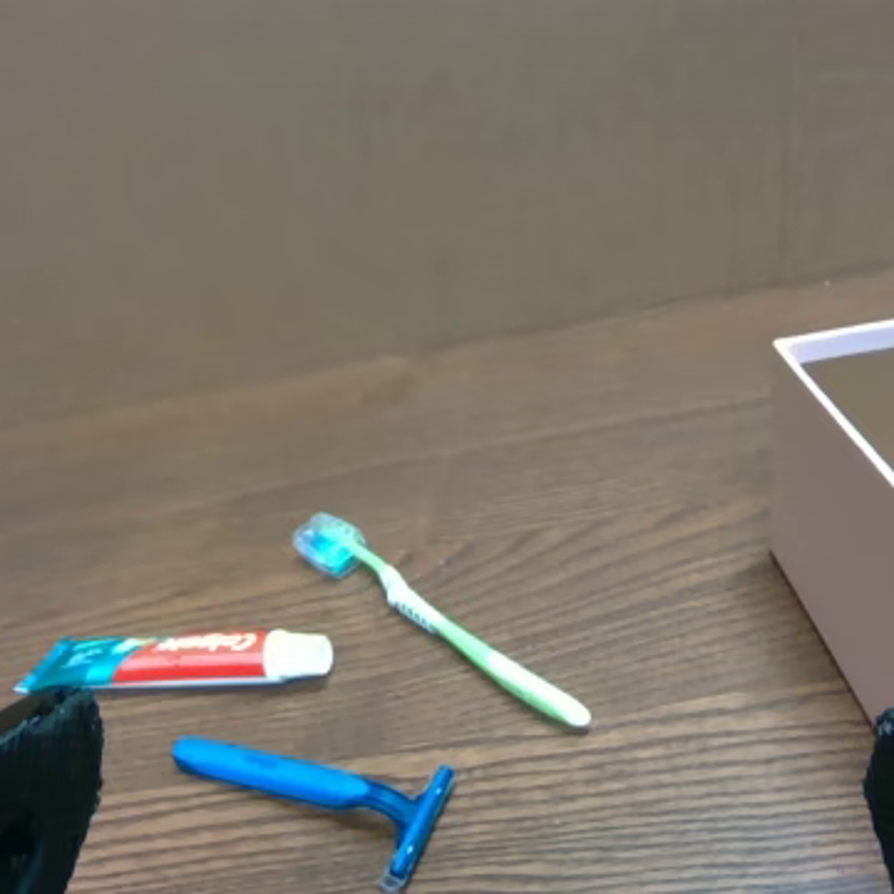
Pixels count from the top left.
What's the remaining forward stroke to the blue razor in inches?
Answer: 5 in
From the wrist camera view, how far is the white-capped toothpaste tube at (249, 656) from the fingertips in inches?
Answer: 10 in
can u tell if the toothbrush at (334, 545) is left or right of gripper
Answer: left
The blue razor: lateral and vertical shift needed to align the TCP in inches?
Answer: 2 in to the left / 6 in down
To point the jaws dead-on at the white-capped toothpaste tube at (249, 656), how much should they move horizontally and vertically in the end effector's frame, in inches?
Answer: 4 in to the left / 6 in down
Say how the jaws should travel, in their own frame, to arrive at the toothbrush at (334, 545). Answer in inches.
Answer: 3 in to the left / 6 in down / 11 in forward
